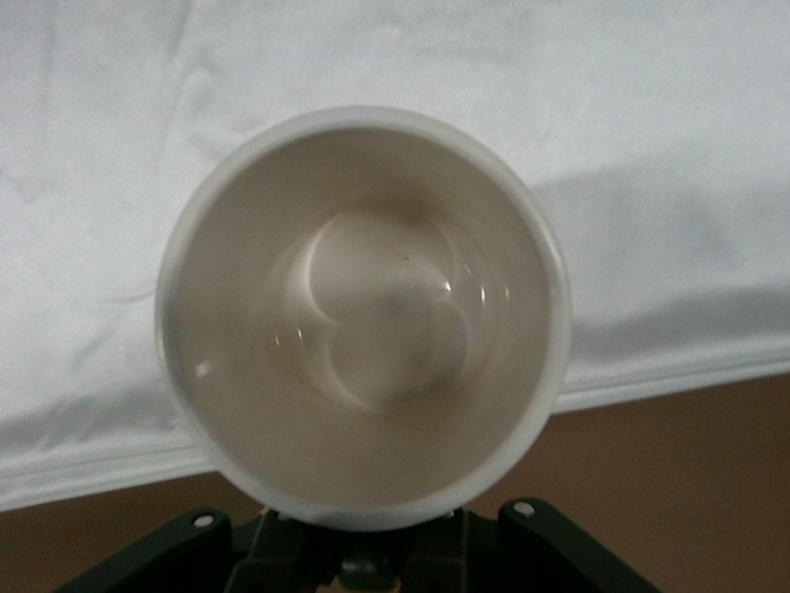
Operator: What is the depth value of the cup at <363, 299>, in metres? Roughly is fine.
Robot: 0.18 metres.
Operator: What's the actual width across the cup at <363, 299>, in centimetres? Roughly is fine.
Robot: 11 centimetres.
